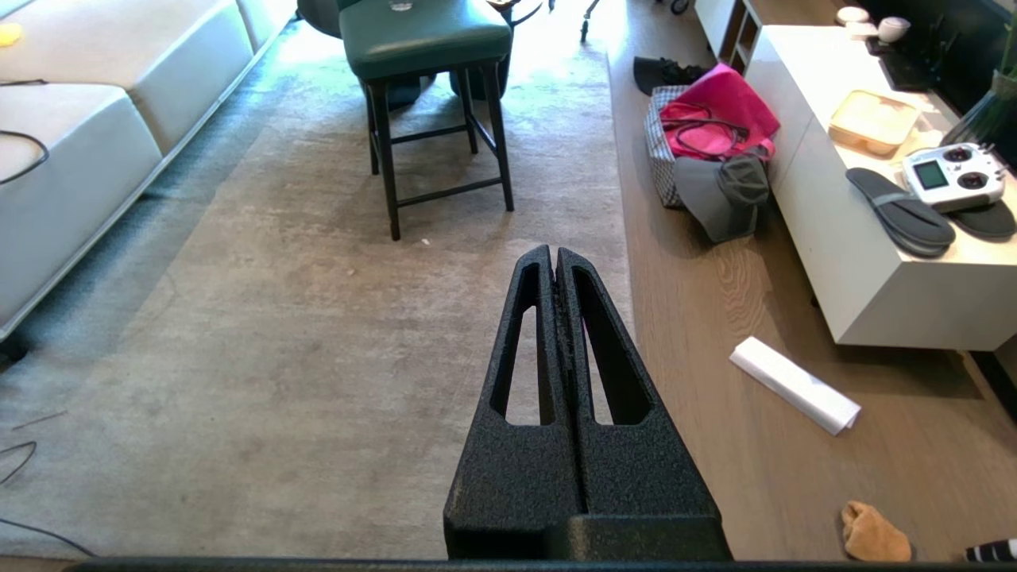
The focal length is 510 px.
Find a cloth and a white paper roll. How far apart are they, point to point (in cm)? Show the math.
Cloth: at (876, 531), depth ≈ 103.5 cm
White paper roll: at (794, 384), depth ≈ 127.9 cm
Offset in the image plane ≈ 26.3 cm
Depth offset = 127.9 - 103.5 = 24.4 cm
Total distance = sqrt(offset in the image plane^2 + depth offset^2) = sqrt(26.3^2 + 24.4^2) = 35.9 cm
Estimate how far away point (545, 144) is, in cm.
202.2
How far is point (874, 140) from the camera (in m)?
1.260
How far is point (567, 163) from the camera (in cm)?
193.7
